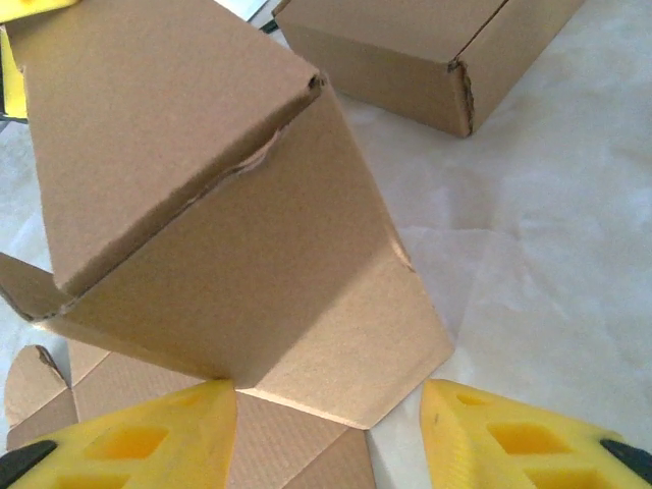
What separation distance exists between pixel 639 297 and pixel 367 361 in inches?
4.50

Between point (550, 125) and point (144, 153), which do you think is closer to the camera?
point (144, 153)

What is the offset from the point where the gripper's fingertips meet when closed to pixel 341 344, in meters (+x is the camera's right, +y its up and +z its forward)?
(0.004, 0.009, 0.017)

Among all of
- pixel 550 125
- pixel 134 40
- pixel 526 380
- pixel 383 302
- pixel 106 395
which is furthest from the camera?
pixel 106 395

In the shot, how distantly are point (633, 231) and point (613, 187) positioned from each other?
0.074 ft

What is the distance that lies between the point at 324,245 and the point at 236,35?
0.041 meters

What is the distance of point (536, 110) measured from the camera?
209mm

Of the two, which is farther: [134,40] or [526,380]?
[526,380]

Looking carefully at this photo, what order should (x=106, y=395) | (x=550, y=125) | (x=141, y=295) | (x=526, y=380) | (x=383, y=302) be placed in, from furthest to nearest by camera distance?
(x=106, y=395), (x=550, y=125), (x=526, y=380), (x=383, y=302), (x=141, y=295)

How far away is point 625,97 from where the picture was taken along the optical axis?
0.193 metres

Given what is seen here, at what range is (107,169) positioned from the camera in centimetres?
6.5

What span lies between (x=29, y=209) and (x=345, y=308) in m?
0.435

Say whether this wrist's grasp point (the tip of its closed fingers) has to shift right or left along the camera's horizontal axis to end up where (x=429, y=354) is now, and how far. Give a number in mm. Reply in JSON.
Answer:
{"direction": "right", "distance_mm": 40}

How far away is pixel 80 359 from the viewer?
0.893ft

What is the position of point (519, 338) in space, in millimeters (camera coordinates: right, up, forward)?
(81, -38, 167)

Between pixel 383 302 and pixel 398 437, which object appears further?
pixel 398 437

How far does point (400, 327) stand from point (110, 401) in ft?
0.686

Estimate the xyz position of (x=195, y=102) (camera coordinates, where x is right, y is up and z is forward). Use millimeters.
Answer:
(-21, 24, 65)

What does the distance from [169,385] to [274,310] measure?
182 mm

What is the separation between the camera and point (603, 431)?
6.7cm

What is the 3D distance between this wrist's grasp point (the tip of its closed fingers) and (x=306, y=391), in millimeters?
26

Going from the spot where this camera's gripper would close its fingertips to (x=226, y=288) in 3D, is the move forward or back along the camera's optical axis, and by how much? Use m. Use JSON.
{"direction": "back", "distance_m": 0.022}

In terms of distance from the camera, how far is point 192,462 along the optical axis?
0.066 meters

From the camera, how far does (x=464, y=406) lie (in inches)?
2.96

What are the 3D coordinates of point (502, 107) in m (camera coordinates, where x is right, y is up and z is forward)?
(0.097, 0.078, 0.219)

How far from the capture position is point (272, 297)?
0.080 metres

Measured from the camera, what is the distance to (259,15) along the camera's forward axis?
1.236 ft
